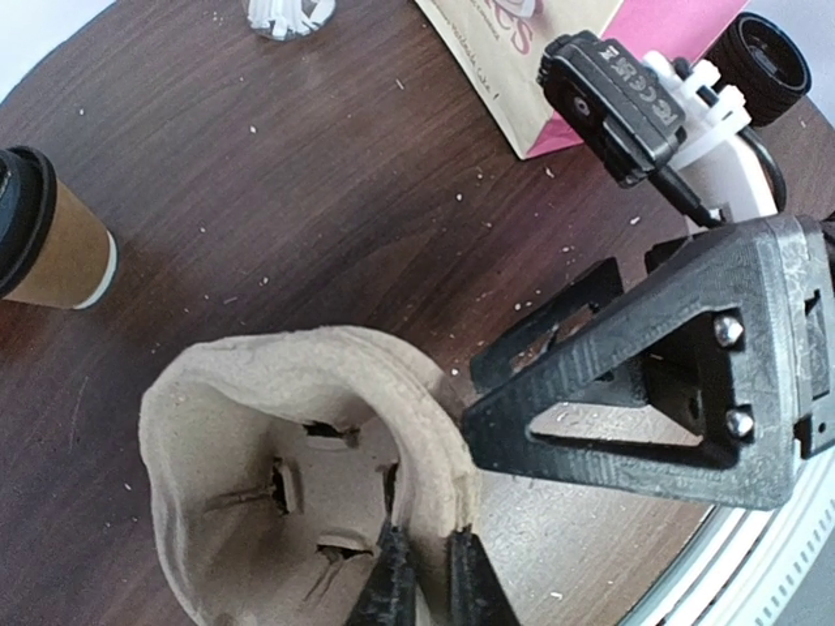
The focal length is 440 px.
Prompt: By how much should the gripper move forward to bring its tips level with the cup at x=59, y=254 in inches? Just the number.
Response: 4.4

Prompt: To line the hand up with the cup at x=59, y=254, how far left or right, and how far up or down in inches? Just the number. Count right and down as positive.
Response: (-8.0, -1.8)

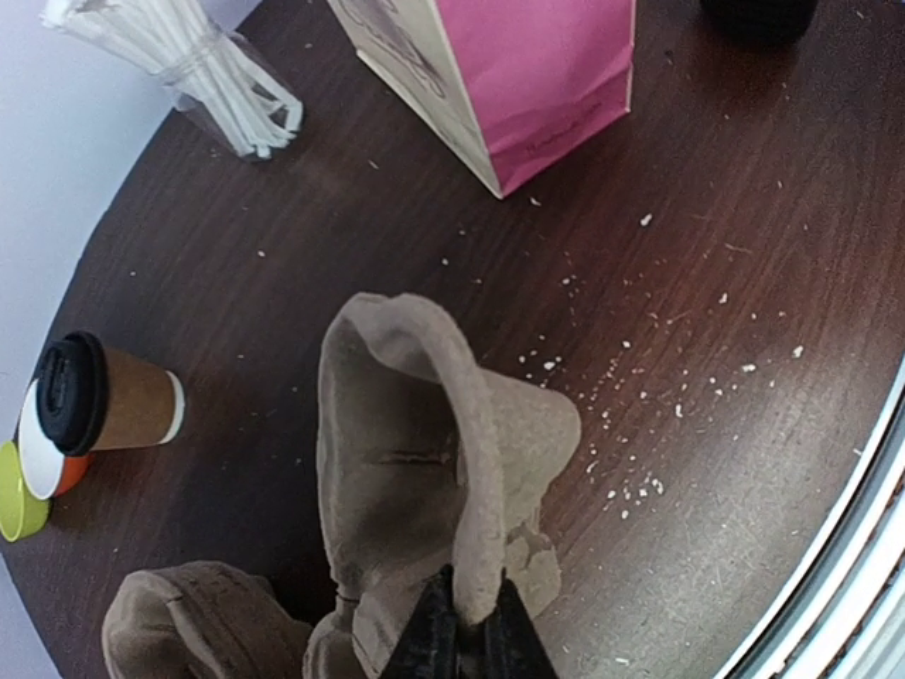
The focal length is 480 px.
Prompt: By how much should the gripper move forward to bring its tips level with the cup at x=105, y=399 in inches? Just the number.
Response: 5.8

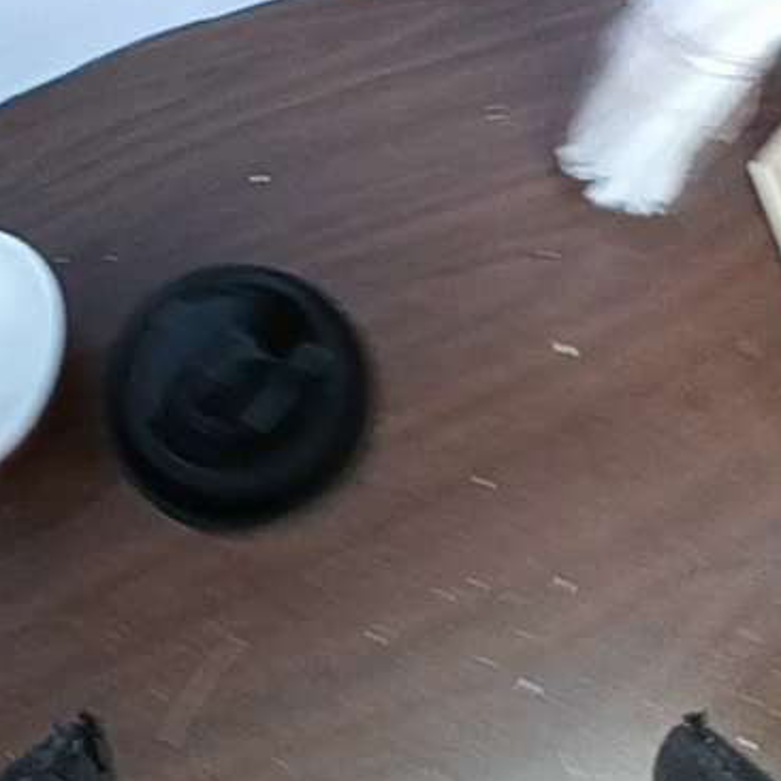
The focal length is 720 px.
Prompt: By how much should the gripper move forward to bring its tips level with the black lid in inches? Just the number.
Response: 5.3

